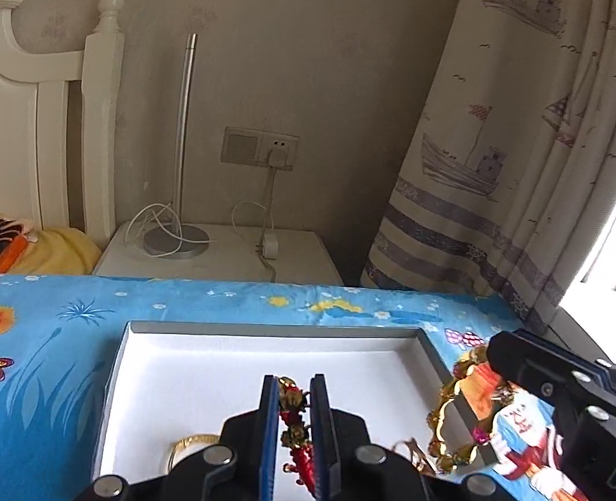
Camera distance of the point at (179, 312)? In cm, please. Approximately 33.6 centimeters.
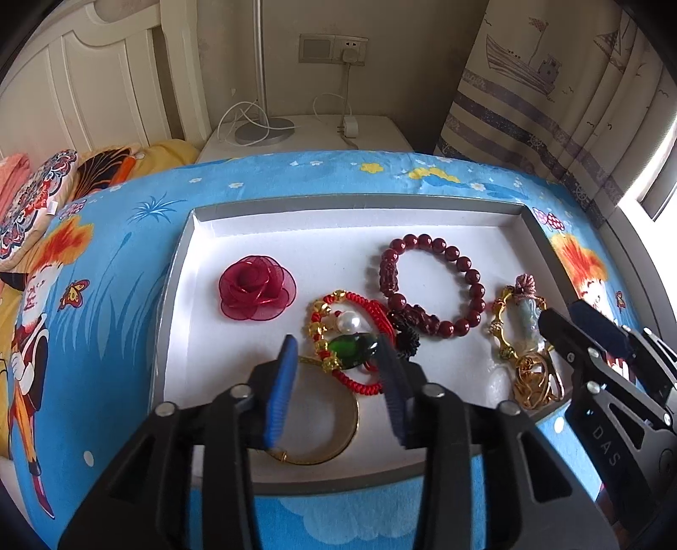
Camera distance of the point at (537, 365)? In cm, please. Approximately 13.4 centimeters.
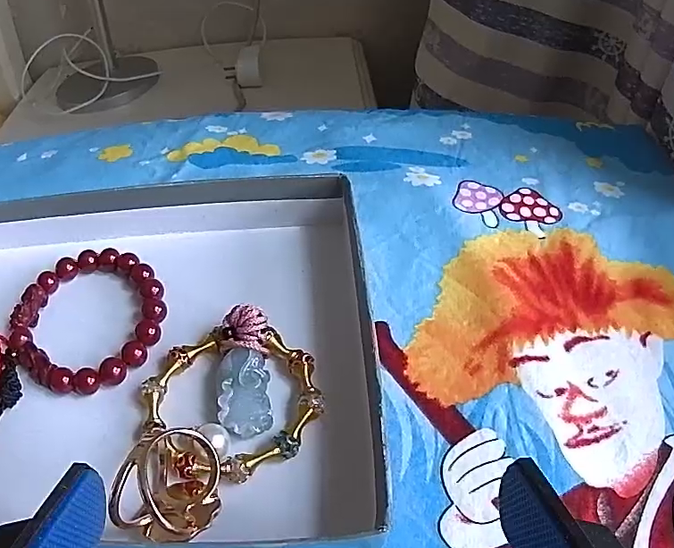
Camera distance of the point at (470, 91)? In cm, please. Approximately 51.9 centimeters.
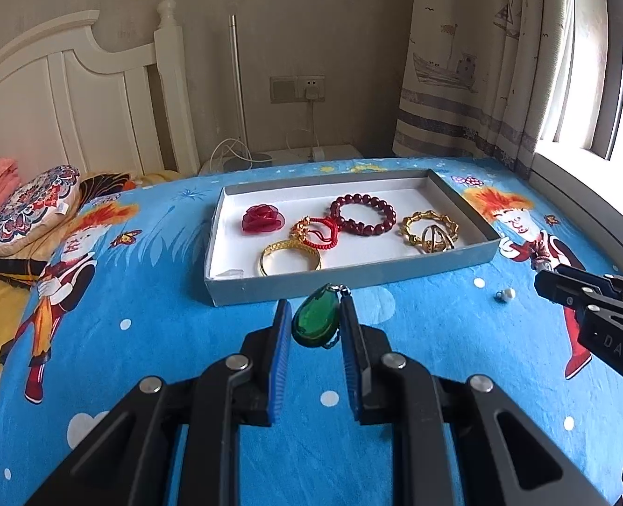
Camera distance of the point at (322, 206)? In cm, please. Approximately 35.6 centimeters.
